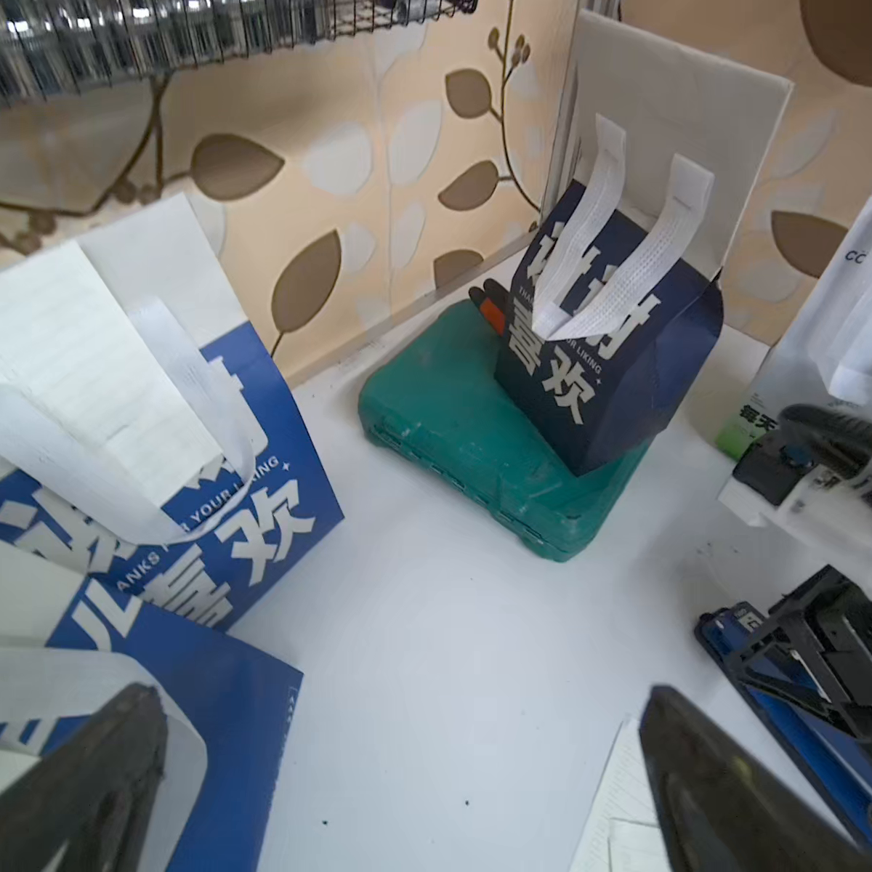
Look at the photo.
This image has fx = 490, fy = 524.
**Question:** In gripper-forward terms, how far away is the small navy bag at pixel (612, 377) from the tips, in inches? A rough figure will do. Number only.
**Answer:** 9

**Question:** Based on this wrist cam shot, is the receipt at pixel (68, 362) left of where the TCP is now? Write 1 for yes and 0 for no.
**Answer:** 1

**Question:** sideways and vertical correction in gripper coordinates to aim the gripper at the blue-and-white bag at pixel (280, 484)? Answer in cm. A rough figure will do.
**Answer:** left by 9; down by 10

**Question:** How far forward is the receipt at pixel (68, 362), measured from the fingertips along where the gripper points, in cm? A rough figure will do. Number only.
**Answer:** 18

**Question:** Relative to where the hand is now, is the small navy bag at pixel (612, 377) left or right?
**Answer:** right

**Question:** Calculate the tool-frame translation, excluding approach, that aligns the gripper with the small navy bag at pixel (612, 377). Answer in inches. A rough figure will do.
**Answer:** right by 5; down by 1

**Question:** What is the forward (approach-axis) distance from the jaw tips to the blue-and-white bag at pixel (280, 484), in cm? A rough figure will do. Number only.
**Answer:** 24

